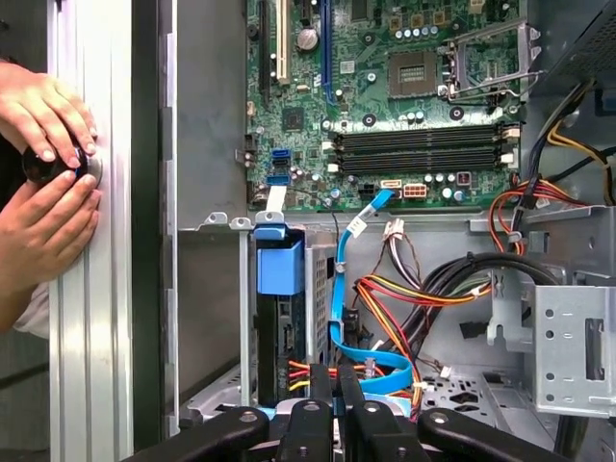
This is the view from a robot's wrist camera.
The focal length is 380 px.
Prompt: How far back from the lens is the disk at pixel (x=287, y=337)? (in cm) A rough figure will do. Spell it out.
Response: twenty-two centimetres

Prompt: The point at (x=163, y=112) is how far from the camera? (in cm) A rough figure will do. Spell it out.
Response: twenty-three centimetres

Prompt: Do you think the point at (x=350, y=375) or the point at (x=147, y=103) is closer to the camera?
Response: the point at (x=350, y=375)

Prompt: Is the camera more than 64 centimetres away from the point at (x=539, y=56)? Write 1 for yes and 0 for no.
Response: 0

